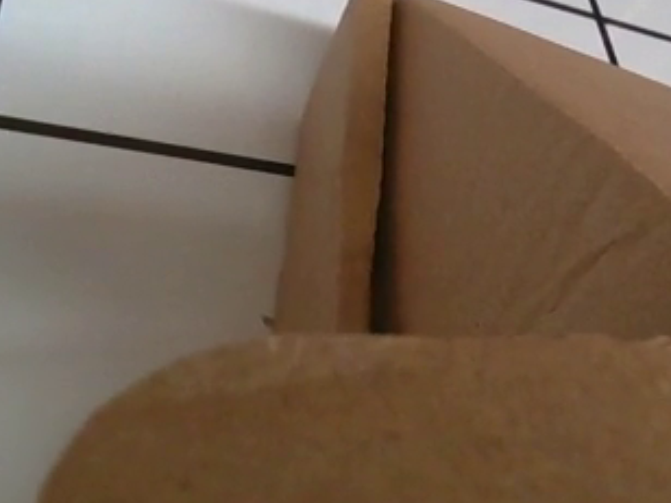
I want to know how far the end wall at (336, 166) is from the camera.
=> About 6.6 inches.
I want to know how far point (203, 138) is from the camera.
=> About 8.6 inches.
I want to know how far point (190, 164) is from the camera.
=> About 8.4 inches.
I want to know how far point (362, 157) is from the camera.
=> About 6.5 inches.
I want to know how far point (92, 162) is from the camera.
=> About 8.1 inches.
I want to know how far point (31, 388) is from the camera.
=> About 6.8 inches.
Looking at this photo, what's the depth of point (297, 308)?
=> About 7.1 inches.
